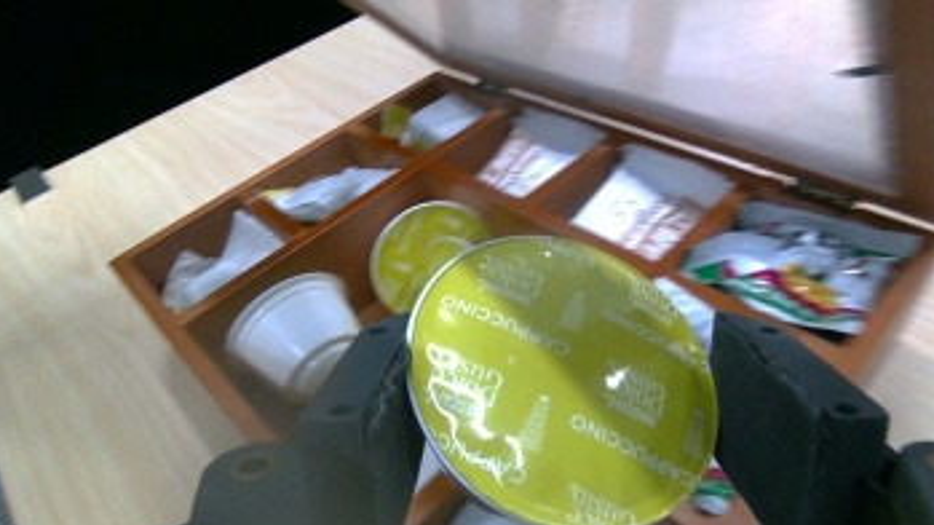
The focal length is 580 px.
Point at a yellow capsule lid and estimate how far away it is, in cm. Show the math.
Location: (563, 389)
Opposite edges: (410, 385), (713, 385)
Apparent size = 713 - 410 = 303 px
True size: about 4.7 cm
Depth = focal length * true size / apparent size = 580 * 4.7 / 303 = 9.0 cm
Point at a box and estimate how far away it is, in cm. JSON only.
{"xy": [833, 151], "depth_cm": 17.7}
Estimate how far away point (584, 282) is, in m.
0.094
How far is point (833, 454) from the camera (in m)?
0.069
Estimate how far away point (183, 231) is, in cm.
26.2
